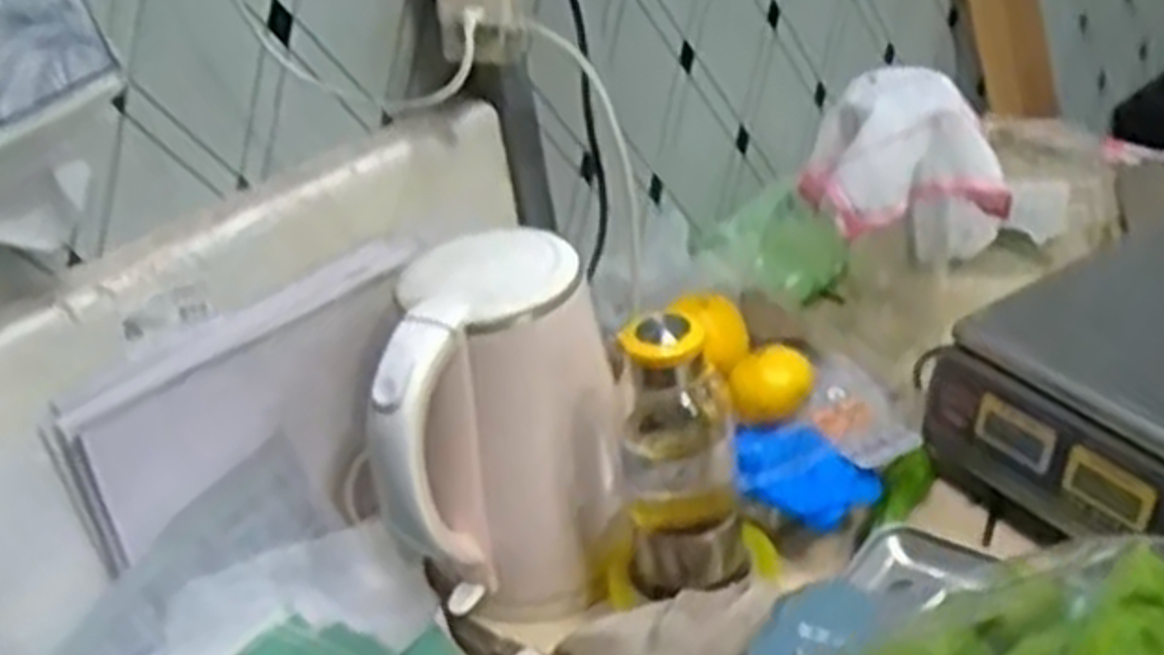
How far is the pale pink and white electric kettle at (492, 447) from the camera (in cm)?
86.6
